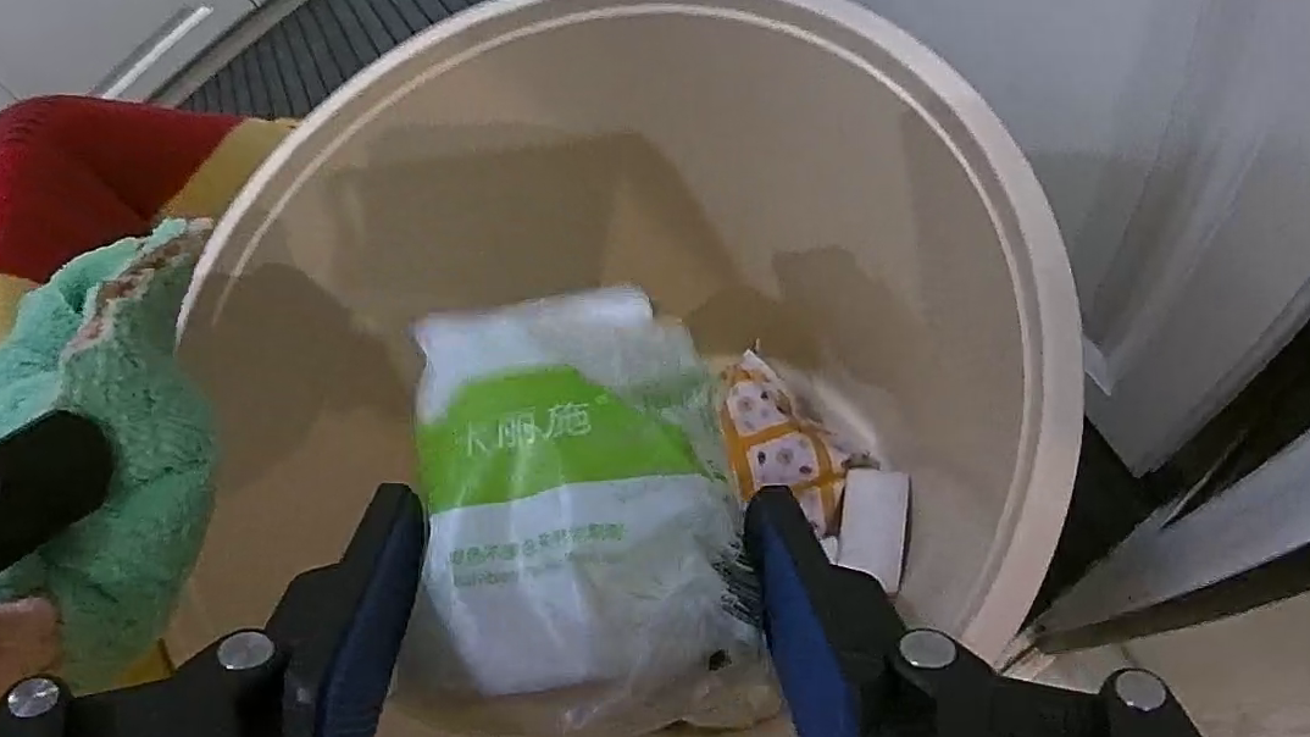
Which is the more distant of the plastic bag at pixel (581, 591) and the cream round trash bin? cream round trash bin
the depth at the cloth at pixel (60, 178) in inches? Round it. 10
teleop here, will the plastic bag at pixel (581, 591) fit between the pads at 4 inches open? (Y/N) Y
